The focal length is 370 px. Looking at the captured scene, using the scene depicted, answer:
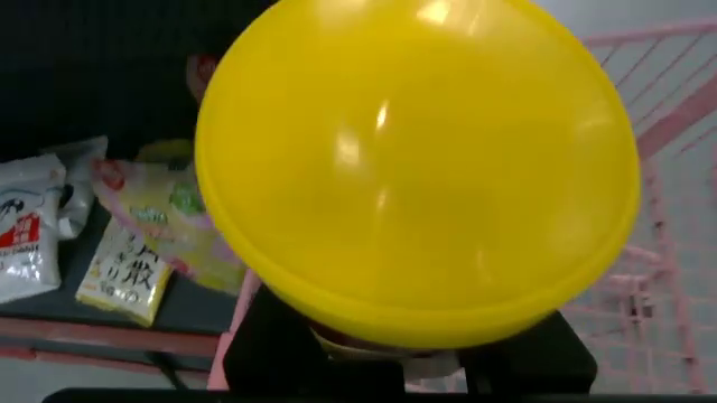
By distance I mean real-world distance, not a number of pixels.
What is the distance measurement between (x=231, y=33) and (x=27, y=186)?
1.403 feet

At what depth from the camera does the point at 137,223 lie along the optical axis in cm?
37.8

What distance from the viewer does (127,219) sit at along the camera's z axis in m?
0.38

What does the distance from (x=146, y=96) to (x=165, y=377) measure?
0.69 meters

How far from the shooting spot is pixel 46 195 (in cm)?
54.0

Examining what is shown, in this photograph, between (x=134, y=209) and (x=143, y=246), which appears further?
(x=143, y=246)

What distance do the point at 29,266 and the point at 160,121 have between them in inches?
10.71

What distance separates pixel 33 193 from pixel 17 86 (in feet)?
0.50

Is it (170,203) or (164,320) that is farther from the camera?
(164,320)

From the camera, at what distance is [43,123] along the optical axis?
59.8 cm

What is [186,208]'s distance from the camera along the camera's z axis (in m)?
0.32

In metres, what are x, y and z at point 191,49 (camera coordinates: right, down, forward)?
(-0.188, -0.173, 0.418)

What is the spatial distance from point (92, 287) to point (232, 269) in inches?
9.57

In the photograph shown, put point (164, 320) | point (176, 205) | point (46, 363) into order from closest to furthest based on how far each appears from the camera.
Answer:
point (176, 205) → point (164, 320) → point (46, 363)

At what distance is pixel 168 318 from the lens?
46.7 cm

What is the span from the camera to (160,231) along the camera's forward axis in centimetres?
37.1

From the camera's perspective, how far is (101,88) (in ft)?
1.65

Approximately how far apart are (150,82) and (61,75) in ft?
0.42

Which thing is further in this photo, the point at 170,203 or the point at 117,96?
the point at 117,96

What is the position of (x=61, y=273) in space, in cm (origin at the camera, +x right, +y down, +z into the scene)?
(-43.0, 10.5, 53.4)

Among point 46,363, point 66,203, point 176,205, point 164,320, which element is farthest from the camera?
point 46,363

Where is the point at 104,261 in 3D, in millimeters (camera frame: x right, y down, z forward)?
(-338, 81, 493)

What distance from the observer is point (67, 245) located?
0.55 metres
